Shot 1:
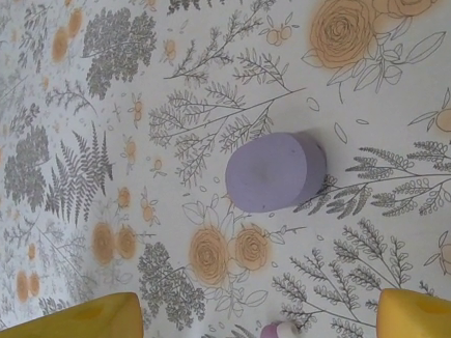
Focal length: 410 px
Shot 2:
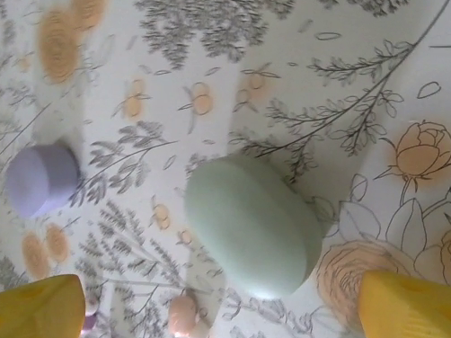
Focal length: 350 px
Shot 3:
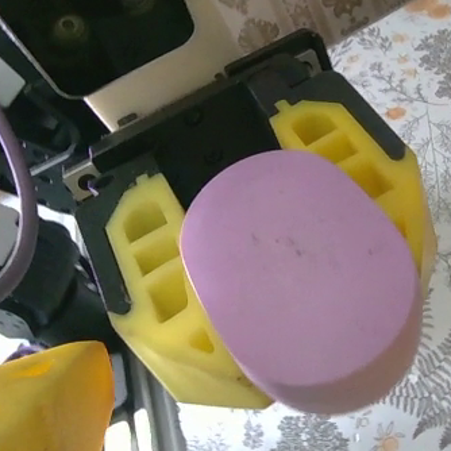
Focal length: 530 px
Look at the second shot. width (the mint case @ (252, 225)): 57 millimetres.
